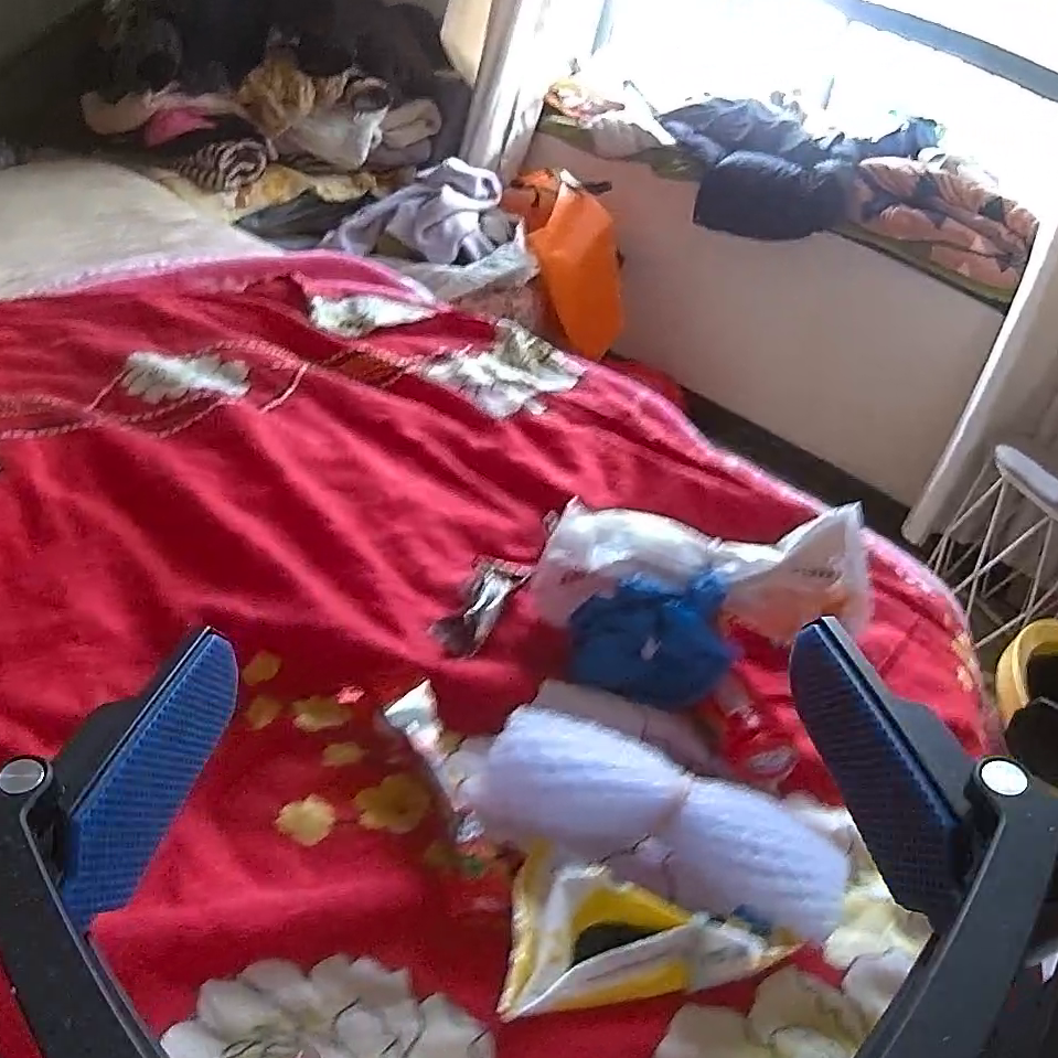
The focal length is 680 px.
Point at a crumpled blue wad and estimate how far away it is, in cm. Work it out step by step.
Pixel: (649, 642)
Opposite edges: (568, 650), (726, 638)
Size in the image = sqrt((726 - 568)**2 + (650 - 638)**2) = 158 px
True size ~ 7.2 cm
Distance from the camera = focal length * true size / size in the image = 680 * 7.2 / 158 = 31.0 cm
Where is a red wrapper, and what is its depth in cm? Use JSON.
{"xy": [759, 736], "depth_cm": 25.8}
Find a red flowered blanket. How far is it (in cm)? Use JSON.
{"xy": [64, 466], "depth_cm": 35.1}
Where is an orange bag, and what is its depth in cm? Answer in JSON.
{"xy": [577, 256], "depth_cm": 157.2}
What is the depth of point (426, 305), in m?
0.71
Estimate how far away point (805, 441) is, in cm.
165.8
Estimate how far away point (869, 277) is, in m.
1.42
